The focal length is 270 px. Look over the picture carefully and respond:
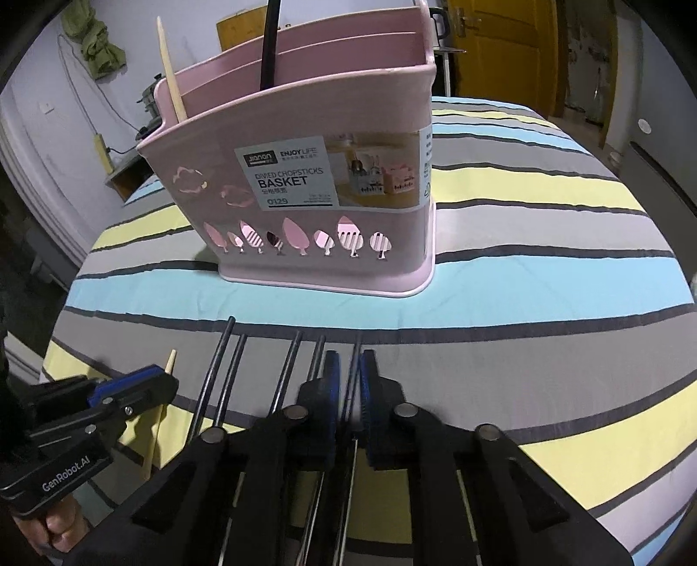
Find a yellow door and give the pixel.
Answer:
(501, 57)

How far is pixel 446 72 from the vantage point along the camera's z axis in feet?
2.922

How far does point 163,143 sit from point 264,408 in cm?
13.6

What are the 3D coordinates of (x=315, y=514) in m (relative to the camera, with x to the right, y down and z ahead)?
(-0.014, 0.097, 0.086)

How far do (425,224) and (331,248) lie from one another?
1.83 inches

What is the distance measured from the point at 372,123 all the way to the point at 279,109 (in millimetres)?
31

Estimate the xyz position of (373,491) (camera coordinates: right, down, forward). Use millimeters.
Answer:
(11, 84, 89)

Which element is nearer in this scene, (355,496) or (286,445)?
(286,445)

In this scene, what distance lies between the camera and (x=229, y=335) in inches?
5.77

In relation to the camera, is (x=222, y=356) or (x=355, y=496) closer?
(x=355, y=496)

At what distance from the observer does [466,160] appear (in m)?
0.200

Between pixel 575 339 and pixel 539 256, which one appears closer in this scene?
pixel 575 339

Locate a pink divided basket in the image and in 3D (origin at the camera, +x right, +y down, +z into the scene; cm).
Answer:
[314,218], at (-1.4, -3.3, 11.5)

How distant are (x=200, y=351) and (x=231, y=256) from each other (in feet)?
0.205

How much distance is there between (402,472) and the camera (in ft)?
0.302

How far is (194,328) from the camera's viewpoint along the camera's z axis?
0.154 metres

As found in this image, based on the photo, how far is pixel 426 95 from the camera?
0.063 metres

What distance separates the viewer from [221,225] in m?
0.134

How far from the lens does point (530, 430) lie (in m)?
0.087
